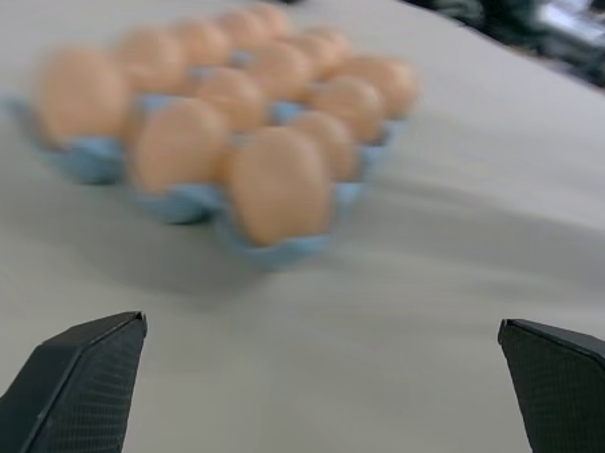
(1) Planning a pinch grasp on the egg near (279, 184): how wide is it in centimetres? No need to be exact.
Solution: 4 cm
(2) What is the depth value of the egg near (279, 184) in centimetres? No need to be exact.
Solution: 19 cm
